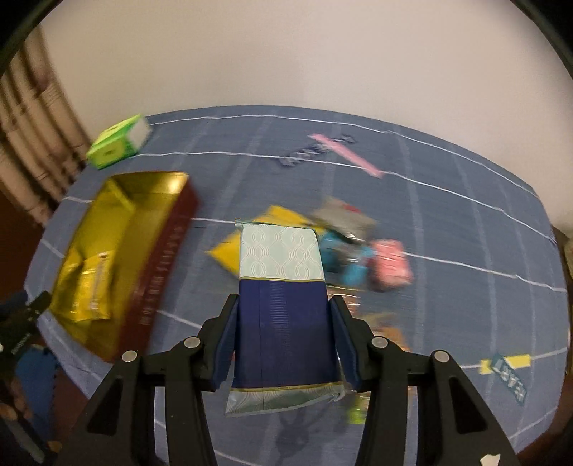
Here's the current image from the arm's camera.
- point (432, 89) depth estimate: 10.3 inches.
- lens-to-point (148, 218) distance: 10.5 inches.
- point (121, 263) z distance from camera: 9.3 inches.
- line length point (432, 89) to point (246, 372): 18.8 inches.
